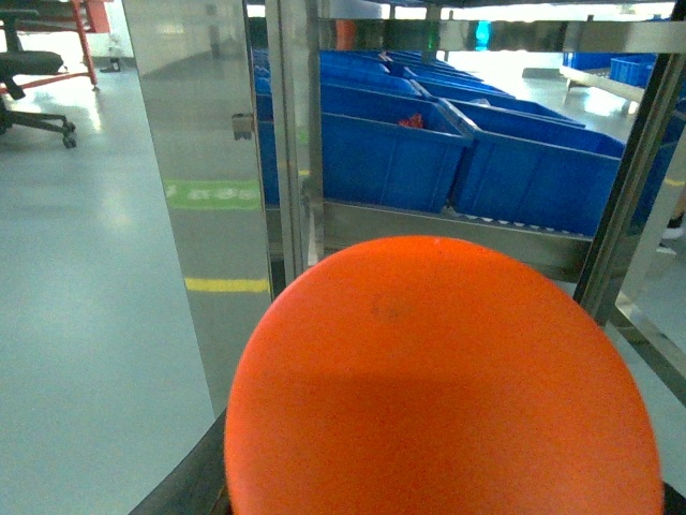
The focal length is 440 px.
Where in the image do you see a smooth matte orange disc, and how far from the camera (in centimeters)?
(446, 385), 6.8 centimeters

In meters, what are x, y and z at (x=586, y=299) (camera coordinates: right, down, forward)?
(0.477, 0.066, 0.865)

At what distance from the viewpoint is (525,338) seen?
0.235ft

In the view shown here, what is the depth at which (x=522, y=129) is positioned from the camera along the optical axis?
3.696 feet

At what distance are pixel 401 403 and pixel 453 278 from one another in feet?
0.08

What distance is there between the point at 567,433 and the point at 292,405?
4.2 cm

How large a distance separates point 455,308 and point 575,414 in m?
0.02

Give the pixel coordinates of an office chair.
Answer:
(32, 63)

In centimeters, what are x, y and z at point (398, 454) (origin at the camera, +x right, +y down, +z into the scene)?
(0.7, 2.8, 6.4)

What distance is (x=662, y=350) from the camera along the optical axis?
69.9 centimetres

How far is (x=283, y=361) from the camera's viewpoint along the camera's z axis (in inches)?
2.85

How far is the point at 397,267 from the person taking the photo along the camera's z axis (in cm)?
8.1

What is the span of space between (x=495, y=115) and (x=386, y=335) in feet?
3.85

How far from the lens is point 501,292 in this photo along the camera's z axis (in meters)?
0.08

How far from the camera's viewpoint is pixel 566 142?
3.740 feet

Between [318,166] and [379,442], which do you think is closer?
[379,442]

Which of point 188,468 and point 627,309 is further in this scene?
point 627,309

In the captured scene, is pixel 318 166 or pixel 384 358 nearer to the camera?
pixel 384 358

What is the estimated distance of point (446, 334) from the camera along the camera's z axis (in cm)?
7.2
